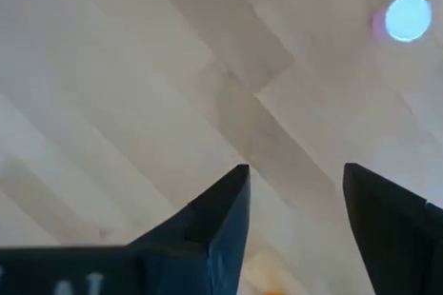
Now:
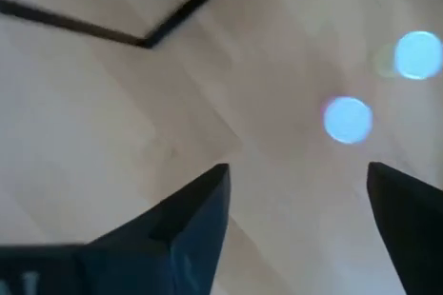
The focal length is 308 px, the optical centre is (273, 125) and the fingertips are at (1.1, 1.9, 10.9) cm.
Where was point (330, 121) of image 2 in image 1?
[389, 21]
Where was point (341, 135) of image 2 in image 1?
[400, 34]
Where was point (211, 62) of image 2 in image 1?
out of view
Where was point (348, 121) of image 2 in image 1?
[407, 20]
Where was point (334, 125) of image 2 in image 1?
[393, 24]
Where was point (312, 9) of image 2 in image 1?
out of view
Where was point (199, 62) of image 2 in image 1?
out of view
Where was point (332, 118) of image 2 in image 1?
[391, 18]
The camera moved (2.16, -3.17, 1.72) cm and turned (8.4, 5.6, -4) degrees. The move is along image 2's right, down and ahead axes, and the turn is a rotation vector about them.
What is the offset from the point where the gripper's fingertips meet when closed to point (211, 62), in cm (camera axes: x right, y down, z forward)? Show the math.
Same point in image 1: out of view, so can't triangulate
Depth by eye ≈ 24.6 cm
Right of the camera = (x - centre x) * depth / focal length = (211 - 273) * 24.6 / 308 = -5.0 cm
Down from the camera = (y - centre y) * depth / focal length = (62 - 125) * 24.6 / 308 = -5.0 cm
From the fingertips = (right, down, depth) - fingertips = (-5.0, -5.0, 24.6) - (1.1, 1.9, 10.9) = (-6.1, -6.9, 13.7) cm
Between the fingers? no
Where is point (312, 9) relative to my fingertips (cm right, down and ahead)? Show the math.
Same point in image 1: out of view, so can't triangulate
Depth by eye ≈ 23.7 cm
Right of the camera = (x - centre x) * depth / focal length = (312 - 273) * 23.7 / 308 = 3.0 cm
Down from the camera = (y - centre y) * depth / focal length = (9 - 125) * 23.7 / 308 = -8.9 cm
From the fingertips = (right, down, depth) - fingertips = (3.0, -8.9, 23.7) - (1.1, 1.9, 10.9) = (1.9, -10.8, 12.8) cm
Between the fingers? no
